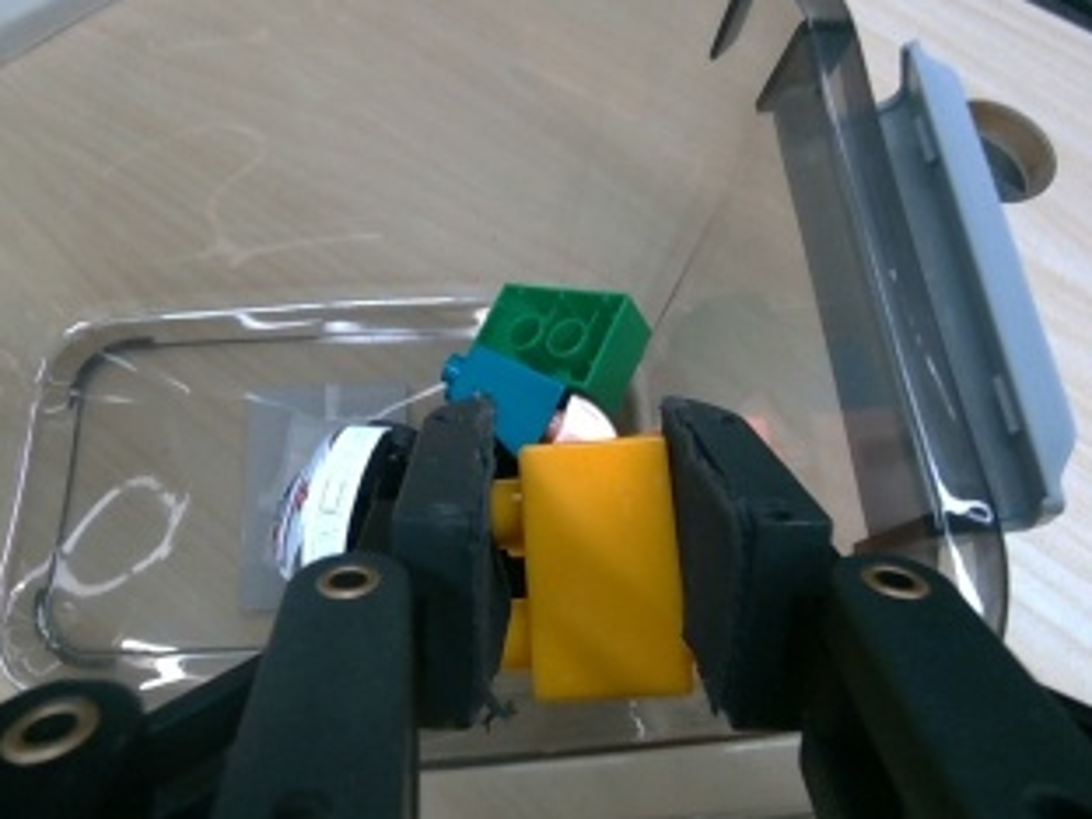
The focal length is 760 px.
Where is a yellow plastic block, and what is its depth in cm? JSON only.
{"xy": [610, 652], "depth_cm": 8.9}
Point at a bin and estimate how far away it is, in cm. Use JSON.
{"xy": [64, 418], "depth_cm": 24.3}
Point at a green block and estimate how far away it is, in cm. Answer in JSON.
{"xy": [572, 330], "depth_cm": 22.7}
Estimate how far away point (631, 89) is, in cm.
29.9
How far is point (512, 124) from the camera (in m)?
0.291
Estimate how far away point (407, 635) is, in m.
0.063
